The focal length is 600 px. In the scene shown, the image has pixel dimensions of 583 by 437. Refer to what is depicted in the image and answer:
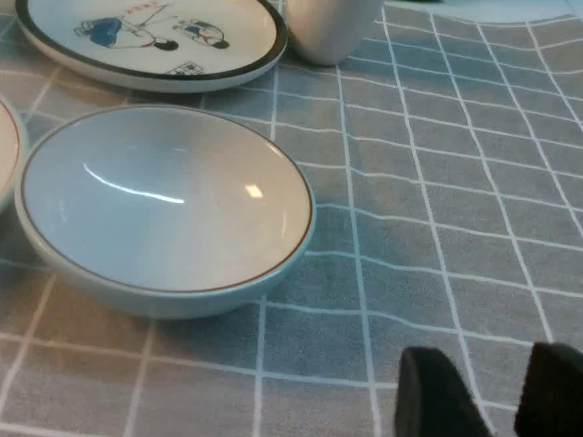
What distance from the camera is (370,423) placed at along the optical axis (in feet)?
0.796

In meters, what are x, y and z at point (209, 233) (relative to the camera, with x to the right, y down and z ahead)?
(-0.041, 0.007, 0.301)

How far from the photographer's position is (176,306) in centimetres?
22.4

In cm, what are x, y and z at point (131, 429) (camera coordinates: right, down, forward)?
(-5.9, 7.8, 22.0)

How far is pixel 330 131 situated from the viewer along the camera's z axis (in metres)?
0.398

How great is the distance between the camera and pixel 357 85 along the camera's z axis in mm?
451

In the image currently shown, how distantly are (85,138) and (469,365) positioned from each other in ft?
0.686

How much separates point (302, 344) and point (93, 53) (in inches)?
9.99

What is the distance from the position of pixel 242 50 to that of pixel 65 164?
7.99 inches

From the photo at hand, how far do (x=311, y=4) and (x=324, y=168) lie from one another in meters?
0.139

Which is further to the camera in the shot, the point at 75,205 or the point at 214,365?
the point at 75,205

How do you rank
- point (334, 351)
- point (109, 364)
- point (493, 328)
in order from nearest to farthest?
1. point (109, 364)
2. point (334, 351)
3. point (493, 328)

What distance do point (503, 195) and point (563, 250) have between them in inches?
1.97

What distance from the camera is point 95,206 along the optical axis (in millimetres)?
289

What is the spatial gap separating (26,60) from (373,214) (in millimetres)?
243

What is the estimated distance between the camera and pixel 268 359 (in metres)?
0.256

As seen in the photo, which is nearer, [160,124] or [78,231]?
[78,231]

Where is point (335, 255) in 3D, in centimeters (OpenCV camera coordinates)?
(2.3, 1.9, 31.2)

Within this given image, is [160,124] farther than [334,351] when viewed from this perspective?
Yes

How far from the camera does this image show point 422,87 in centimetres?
46.8

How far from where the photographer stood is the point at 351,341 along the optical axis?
272 millimetres

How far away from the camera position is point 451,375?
9.8 centimetres

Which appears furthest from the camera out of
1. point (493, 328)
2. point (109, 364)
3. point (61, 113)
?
point (61, 113)
